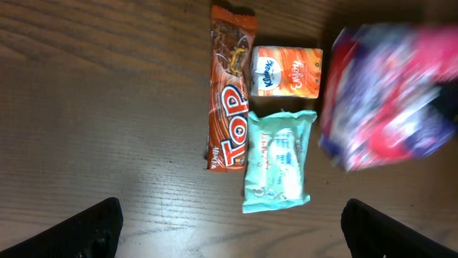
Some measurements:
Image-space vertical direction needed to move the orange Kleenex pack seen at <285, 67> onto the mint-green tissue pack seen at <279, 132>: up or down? Down.
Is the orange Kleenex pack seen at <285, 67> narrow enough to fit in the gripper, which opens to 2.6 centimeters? No.
